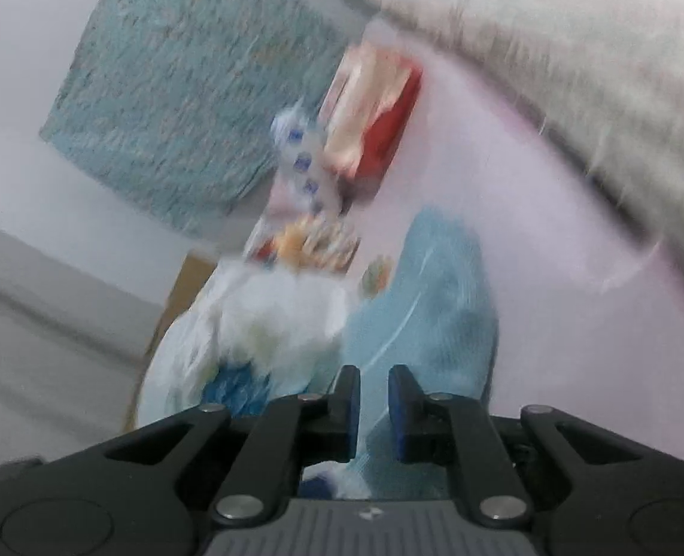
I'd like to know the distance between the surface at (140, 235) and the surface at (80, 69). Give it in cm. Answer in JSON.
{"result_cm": 86.3}
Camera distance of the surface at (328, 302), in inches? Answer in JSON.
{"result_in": 12.0}
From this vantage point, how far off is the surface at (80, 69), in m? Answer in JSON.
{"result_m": 1.608}
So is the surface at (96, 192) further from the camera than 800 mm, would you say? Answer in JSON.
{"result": true}
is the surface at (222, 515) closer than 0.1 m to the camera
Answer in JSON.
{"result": true}
